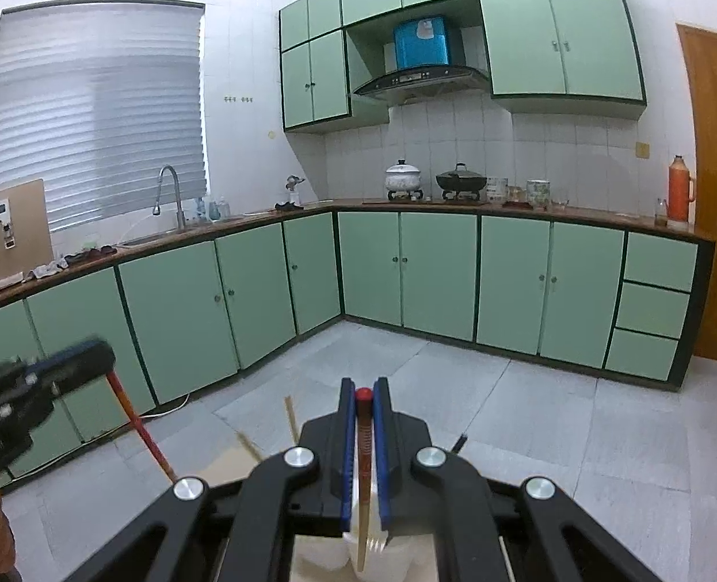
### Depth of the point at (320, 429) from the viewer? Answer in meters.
approximately 0.093 meters

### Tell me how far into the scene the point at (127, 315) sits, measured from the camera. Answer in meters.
approximately 1.257 meters

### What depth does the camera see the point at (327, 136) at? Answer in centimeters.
approximately 268.1 centimeters

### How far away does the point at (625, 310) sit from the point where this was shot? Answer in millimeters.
approximately 1264 millimeters

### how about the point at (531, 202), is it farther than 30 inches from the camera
yes

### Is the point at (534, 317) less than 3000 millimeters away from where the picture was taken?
yes

